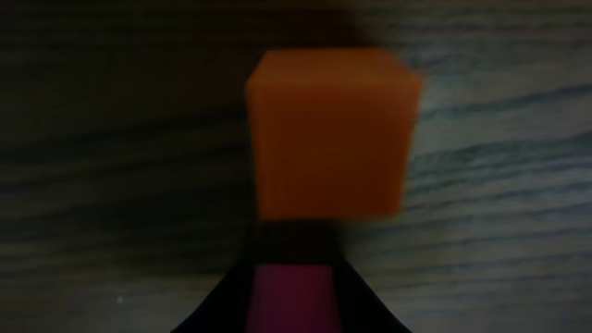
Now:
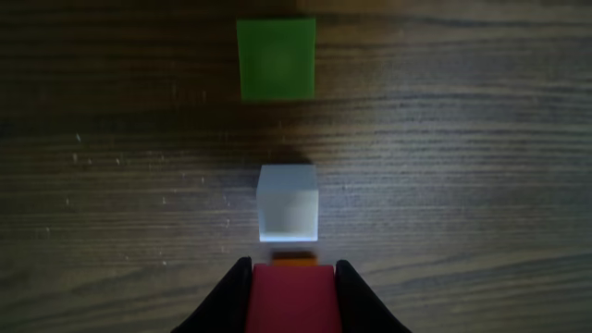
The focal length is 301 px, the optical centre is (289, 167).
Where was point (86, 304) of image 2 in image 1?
out of view
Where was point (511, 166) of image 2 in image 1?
out of view
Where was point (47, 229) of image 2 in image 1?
out of view
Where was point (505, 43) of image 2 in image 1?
out of view
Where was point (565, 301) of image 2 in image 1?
out of view
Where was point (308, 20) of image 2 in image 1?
out of view
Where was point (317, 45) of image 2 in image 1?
out of view
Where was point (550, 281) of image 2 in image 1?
out of view
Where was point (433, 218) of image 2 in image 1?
out of view
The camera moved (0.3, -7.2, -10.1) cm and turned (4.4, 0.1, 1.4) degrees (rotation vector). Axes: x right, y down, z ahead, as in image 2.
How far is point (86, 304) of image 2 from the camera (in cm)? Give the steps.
In image 1: out of view, so can't triangulate
Depth by eye ~ 18.4 cm
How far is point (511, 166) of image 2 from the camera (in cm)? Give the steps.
In image 1: out of view, so can't triangulate
Depth by eye ~ 14.5 cm
